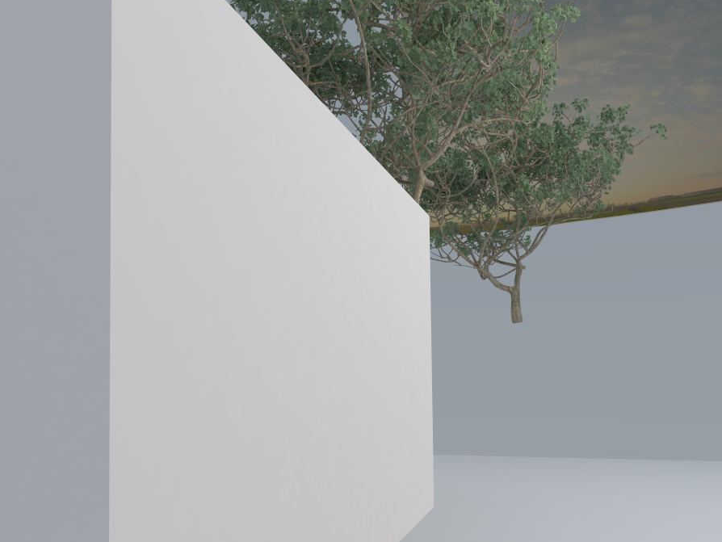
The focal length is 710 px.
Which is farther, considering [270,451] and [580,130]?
[580,130]

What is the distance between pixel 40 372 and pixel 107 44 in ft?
2.78

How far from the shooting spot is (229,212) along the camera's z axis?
2427mm

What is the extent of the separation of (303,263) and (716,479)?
10.1 meters

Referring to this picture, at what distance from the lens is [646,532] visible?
7.28m

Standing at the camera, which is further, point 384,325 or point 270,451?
point 384,325

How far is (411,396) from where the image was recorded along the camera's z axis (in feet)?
16.3

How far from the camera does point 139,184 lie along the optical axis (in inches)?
75.7

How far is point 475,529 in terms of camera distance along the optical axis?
7.52 m

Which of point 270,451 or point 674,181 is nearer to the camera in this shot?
point 270,451

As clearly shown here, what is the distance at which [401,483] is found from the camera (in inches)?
180

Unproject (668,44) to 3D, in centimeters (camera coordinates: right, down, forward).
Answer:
(740, -543, 1775)

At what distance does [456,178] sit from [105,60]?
42.0 ft

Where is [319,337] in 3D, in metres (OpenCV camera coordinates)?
(-0.19, 0.30, 3.21)

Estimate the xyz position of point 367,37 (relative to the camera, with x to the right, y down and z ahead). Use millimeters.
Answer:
(65, -2208, 7020)

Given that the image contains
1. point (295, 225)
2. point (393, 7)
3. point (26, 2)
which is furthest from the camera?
point (393, 7)

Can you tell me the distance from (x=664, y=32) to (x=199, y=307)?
1846 centimetres

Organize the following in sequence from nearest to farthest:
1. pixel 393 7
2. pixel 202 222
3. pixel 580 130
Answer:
pixel 202 222 → pixel 393 7 → pixel 580 130

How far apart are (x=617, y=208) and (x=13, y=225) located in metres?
17.8

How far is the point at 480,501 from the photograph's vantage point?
9143 millimetres

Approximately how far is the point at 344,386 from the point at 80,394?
74.3 inches

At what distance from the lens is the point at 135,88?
194cm

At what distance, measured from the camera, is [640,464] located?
1240 cm
